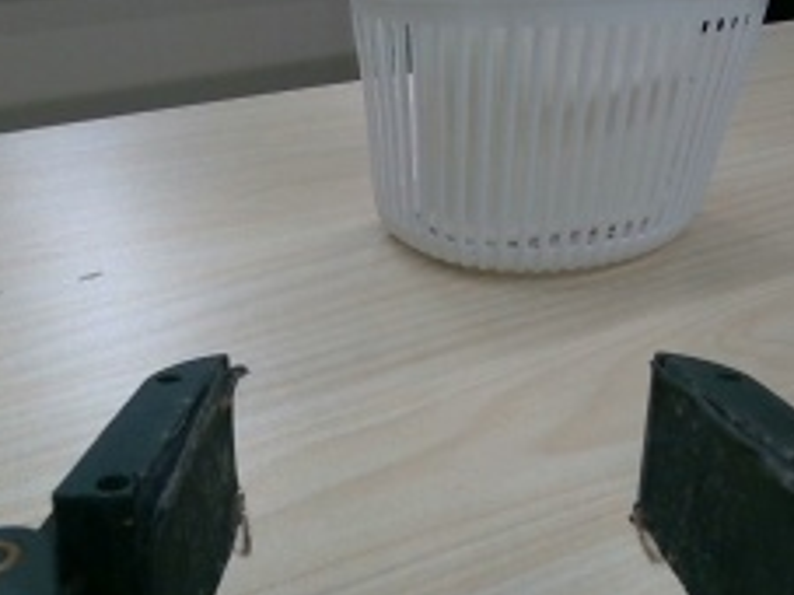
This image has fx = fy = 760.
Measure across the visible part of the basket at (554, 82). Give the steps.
True size ~ 12.3 cm
Edges: (364, 100), (728, 112)
Size in the image = sqrt((728 - 364)**2 + (112 - 100)**2) = 364 px
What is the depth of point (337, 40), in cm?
160.6
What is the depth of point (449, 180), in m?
0.255
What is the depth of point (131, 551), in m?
0.069
